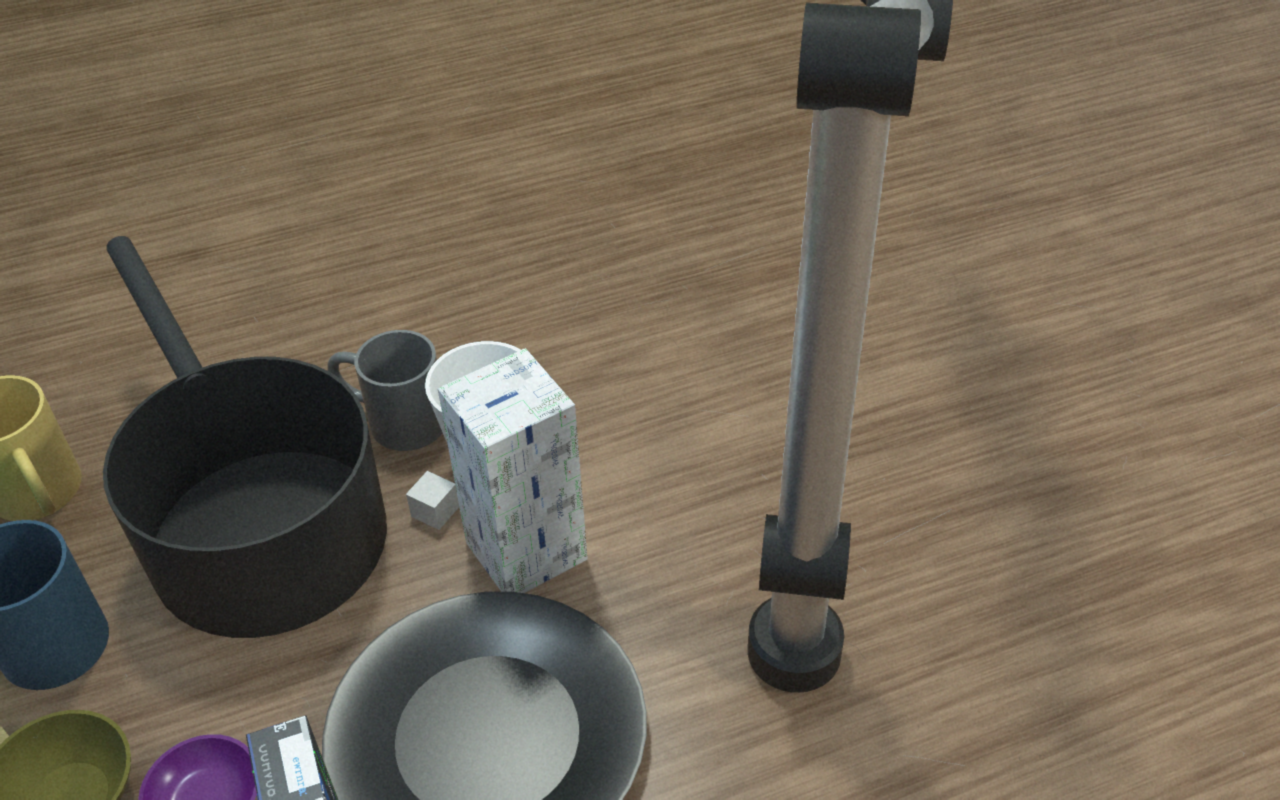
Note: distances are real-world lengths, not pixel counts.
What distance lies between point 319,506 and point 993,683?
1.849ft

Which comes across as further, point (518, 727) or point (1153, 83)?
point (1153, 83)

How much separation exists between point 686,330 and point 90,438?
0.55 m

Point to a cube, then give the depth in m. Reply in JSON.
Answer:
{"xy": [432, 500], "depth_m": 1.105}

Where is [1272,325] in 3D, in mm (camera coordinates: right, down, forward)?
(596, -70, 1269)

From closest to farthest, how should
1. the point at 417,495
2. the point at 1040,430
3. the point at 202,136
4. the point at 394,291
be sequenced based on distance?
the point at 417,495 < the point at 1040,430 < the point at 394,291 < the point at 202,136

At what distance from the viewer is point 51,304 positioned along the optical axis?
4.356 ft

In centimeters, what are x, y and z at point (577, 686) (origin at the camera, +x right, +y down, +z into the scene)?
(-4.7, 21.4, 100.6)

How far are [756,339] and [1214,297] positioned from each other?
0.45 metres

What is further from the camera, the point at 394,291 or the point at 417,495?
the point at 394,291

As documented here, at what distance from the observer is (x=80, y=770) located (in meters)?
0.97

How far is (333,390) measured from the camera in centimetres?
109.8

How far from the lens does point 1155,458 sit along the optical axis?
3.799 ft

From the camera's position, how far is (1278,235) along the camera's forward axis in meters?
1.36

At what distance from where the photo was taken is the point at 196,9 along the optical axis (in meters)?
1.72

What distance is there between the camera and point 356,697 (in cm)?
99.4

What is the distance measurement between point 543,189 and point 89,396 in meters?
0.50

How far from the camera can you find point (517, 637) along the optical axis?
1.03 m

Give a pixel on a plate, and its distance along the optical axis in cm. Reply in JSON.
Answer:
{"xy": [487, 706], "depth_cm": 99.9}
